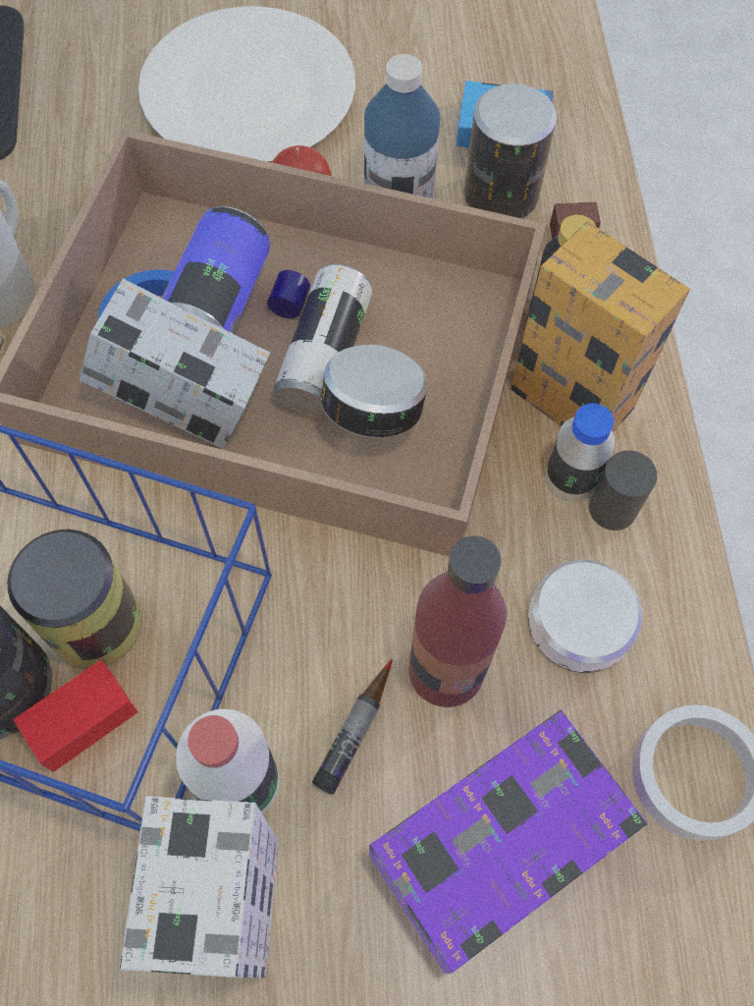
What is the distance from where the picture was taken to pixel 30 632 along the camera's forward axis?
0.805 meters

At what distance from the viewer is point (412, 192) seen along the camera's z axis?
926mm

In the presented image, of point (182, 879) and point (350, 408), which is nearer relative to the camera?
point (182, 879)

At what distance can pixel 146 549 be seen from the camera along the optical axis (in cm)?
83.6

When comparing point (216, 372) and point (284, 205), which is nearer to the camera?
point (216, 372)

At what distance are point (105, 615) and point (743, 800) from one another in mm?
489

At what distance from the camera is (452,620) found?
635 mm

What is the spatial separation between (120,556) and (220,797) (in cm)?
26.0

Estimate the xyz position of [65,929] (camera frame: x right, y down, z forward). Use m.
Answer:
(-0.220, 0.301, 0.712)

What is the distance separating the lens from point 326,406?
82.0 cm

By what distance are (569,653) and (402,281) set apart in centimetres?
39.3

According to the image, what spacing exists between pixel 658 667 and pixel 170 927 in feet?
1.409

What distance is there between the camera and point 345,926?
0.715 meters

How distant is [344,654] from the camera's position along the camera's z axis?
800mm

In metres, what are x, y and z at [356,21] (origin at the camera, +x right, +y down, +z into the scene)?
(-0.022, -0.528, 1.105)

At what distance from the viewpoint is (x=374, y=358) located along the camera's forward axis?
834 millimetres

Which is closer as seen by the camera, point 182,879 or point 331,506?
point 182,879
